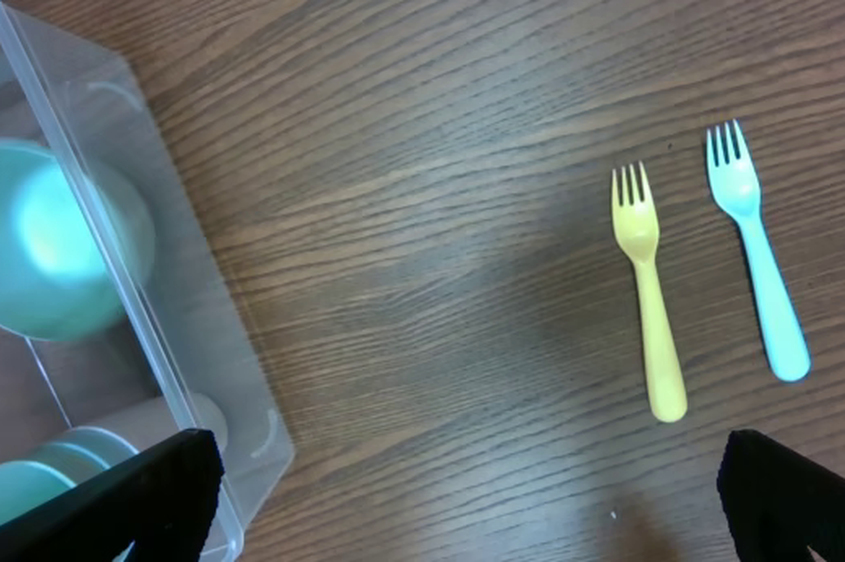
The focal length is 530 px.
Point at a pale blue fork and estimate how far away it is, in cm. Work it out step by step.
Position in the image: (732, 169)
Endpoints: (717, 125), (792, 381)
Size in pixels = sqrt((792 - 717)^2 + (381 - 125)^2) = 267 px
Physical size ≈ 15.7 cm
Depth = focal length * physical size / size in pixels = 530 * 15.7 / 267 = 31.2 cm
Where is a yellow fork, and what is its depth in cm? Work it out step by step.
Position in the image: (634, 213)
Endpoints: (624, 167), (674, 419)
Size in pixels = sqrt((674 - 624)^2 + (419 - 167)^2) = 257 px
Physical size ≈ 15.7 cm
Depth = focal length * physical size / size in pixels = 530 * 15.7 / 257 = 32.4 cm
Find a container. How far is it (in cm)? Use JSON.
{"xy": [41, 90], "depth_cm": 24.4}
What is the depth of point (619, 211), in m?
0.31
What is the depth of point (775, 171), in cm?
30.2
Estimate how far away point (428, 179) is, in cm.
32.7
